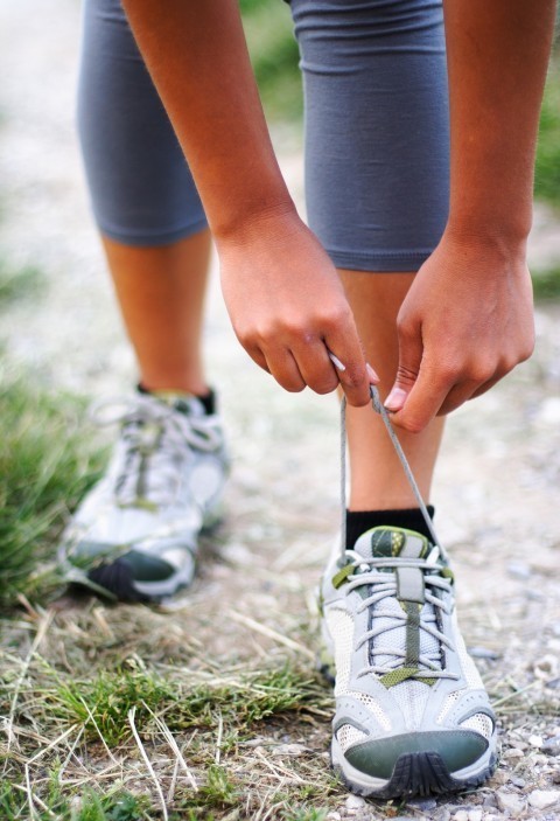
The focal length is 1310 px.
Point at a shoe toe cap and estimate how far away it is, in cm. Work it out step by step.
Location: (418, 744)
Opposite edges: (345, 757), (488, 744)
Apparent span = √((488 − 345)² + (757 − 744)²) = 144 px
Actual span ≈ 8.3 cm
Distance = focal length × actual span / apparent span = 1310 × 8.3 / 144 = 75.5 cm
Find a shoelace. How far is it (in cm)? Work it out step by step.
Location: (387, 582)
Opposite edges: (371, 385), (415, 677)
Apparent span = √((415 − 371)² + (677 − 385)²) = 295 px
Actual span ≈ 18.6 cm
Distance = focal length × actual span / apparent span = 1310 × 18.6 / 295 = 82.6 cm
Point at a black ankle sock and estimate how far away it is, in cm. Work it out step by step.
Location: (385, 520)
Opposite edges: (347, 526), (433, 516)
Apparent span = √((433 − 347)² + (526 − 516)²) = 87 px
Actual span ≈ 5.8 cm
Distance = focal length × actual span / apparent span = 1310 × 5.8 / 87 = 87.3 cm
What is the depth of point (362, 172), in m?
0.852
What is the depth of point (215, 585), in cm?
104.6
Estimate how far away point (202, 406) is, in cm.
111.7
